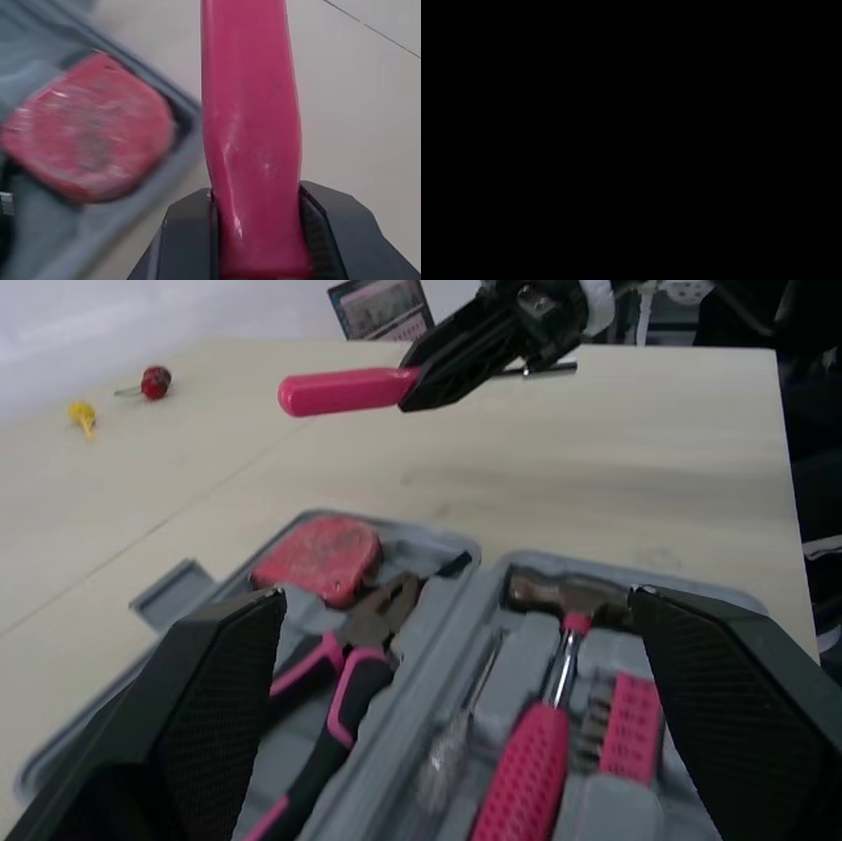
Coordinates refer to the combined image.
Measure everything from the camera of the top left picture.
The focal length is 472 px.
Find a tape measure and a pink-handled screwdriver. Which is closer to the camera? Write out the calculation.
Tape measure: pixel (85, 128), depth ≈ 17.3 cm
Pink-handled screwdriver: pixel (249, 111), depth ≈ 9.7 cm
Depths: 9.7 < 17.3
Answer: pink-handled screwdriver
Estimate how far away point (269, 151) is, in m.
0.093
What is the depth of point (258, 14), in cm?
10.7
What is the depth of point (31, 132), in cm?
17.2
